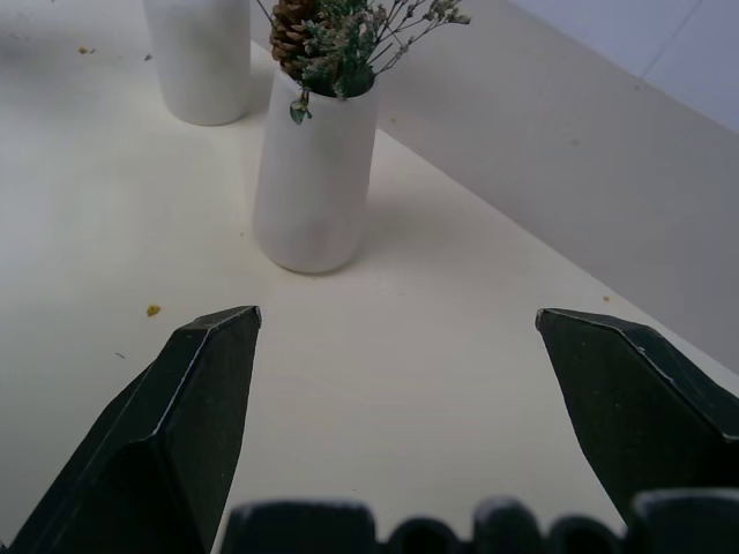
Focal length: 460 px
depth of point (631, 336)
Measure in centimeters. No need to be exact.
7 cm
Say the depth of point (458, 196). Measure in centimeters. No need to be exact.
42 cm
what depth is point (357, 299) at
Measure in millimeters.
330 mm
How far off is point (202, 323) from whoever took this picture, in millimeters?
85 mm
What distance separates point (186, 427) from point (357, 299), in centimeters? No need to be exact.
27 cm
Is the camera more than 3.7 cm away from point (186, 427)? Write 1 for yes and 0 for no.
1
